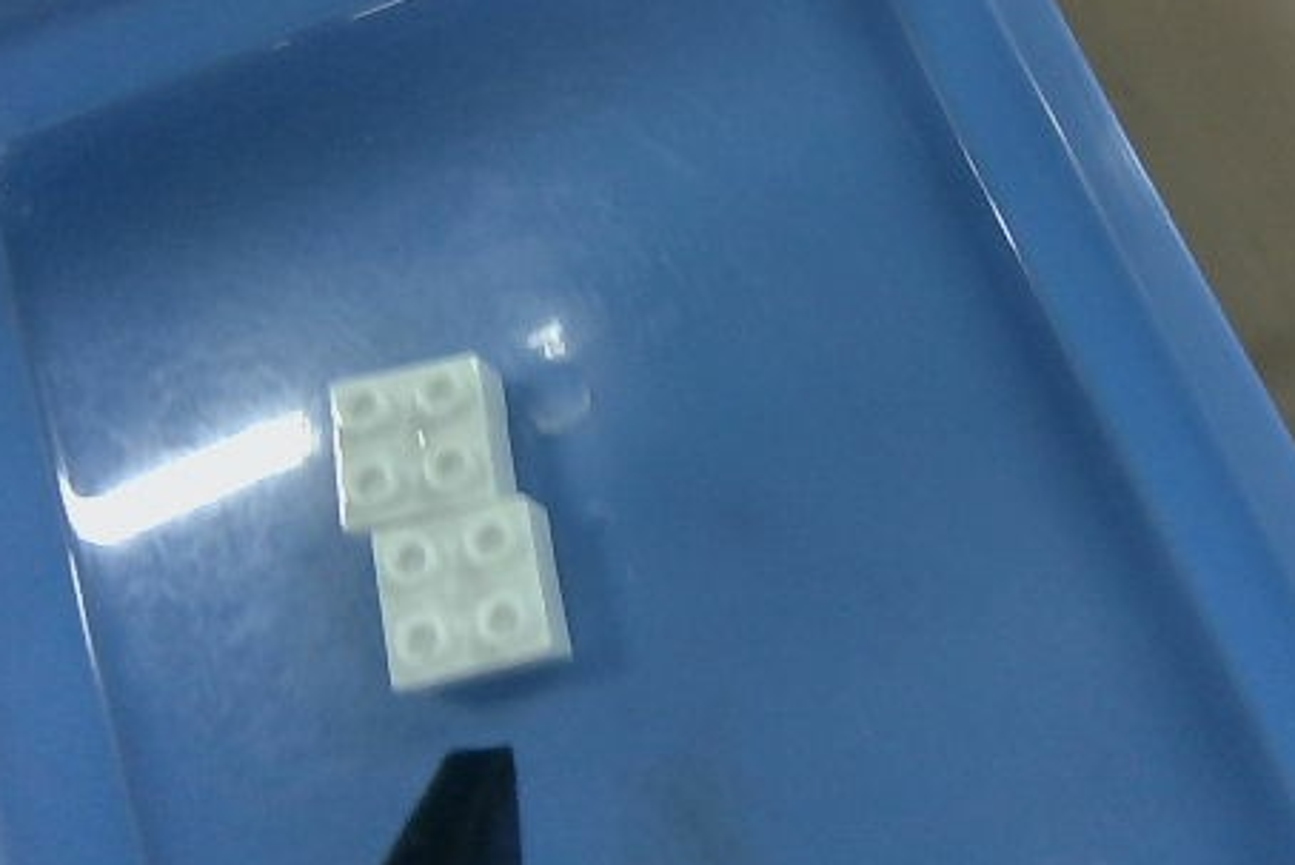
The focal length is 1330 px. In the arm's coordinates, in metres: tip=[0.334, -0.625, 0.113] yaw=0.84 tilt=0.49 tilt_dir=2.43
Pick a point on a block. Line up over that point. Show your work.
Block: pixel (420, 432)
Spot straight below the gripper: (890, 794)
Gap right in the image: about -0.094 m
Gap up in the image: about 0.072 m
Image right, in the arm's axes = (cos(yaw), sin(yaw)) = (cos(0.84), sin(0.84)) = (0.667, 0.745)
Image up, in the arm's axes = (-sin(yaw), cos(yaw)) = (-0.745, 0.667)
Move = gap right * image right + gap up * image up = -0.094 * (0.667, 0.745) + 0.072 * (-0.745, 0.667) = (-0.116, -0.022) m
Goal = tip + move = (0.334, -0.625) + (-0.116, -0.022) = (0.218, -0.647) m
Length of the move = sqrt((-0.116)^2 + (-0.022)^2) = 0.118 m
Lined up before moving (within 0.02 m)? 0.118 >= 0.02, so no
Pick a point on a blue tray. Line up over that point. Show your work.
Blue tray: pixel (654, 81)
Spot straight below the gripper: (890, 794)
Gap right in the image: about -0.049 m
Gap up in the image: about 0.161 m
Image right, in the arm's axes = (cos(yaw), sin(yaw)) = (cos(0.84), sin(0.84)) = (0.667, 0.745)
Image up, in the arm's axes = (-sin(yaw), cos(yaw)) = (-0.745, 0.667)
Move = gap right * image right + gap up * image up = -0.049 * (0.667, 0.745) + 0.161 * (-0.745, 0.667) = (-0.153, 0.071) m
Goal = tip + move = (0.334, -0.625) + (-0.153, 0.071) = (0.181, -0.554) m
Length of the move = sqrt((-0.153)^2 + 0.071^2) = 0.169 m
Lined up before moving (within 0.02 m)? 0.169 >= 0.02, so no
